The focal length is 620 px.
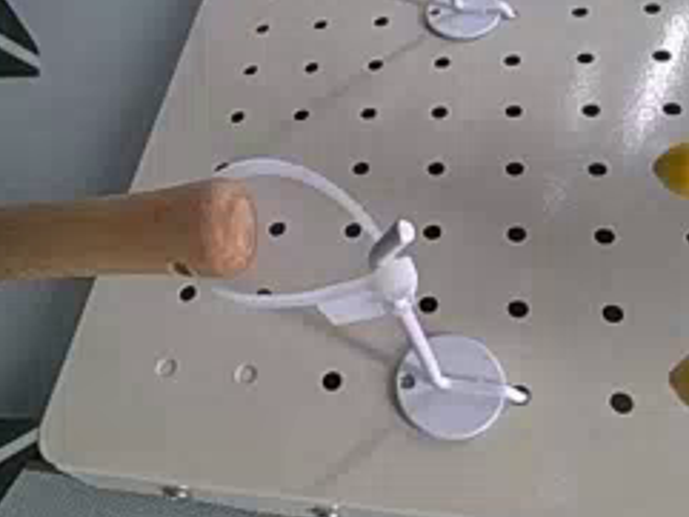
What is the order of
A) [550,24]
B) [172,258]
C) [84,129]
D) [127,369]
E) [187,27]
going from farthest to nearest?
[187,27]
[84,129]
[550,24]
[127,369]
[172,258]

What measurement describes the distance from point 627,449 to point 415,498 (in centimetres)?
6.1

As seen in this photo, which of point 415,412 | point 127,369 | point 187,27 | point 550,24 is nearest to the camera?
point 415,412

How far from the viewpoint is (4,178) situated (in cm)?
32.4

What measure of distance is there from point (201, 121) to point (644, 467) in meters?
0.211

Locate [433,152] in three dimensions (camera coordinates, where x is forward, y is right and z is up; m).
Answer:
(0.242, 0.034, 0.041)

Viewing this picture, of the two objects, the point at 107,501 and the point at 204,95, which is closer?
the point at 107,501

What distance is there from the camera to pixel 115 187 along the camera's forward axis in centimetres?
30.7

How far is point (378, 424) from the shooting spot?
0.191m

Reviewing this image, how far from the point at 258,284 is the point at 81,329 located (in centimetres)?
6.7

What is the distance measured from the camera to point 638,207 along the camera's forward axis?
218 millimetres

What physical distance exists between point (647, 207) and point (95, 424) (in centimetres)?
20.1

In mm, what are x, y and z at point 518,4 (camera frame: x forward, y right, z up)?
(279, 78, 115)

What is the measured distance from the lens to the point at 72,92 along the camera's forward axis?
1.153 ft

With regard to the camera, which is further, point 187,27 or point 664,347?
point 187,27

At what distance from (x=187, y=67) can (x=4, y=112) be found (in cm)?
13.9

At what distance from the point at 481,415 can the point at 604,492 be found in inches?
1.49

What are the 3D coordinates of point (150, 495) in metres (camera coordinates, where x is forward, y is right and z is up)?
(0.225, -0.072, -0.088)

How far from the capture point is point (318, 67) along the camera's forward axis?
0.911 ft

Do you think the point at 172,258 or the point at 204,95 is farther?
the point at 204,95

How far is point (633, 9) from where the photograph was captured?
0.876 feet

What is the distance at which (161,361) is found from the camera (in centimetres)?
21.2

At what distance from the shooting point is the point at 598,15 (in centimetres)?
26.8
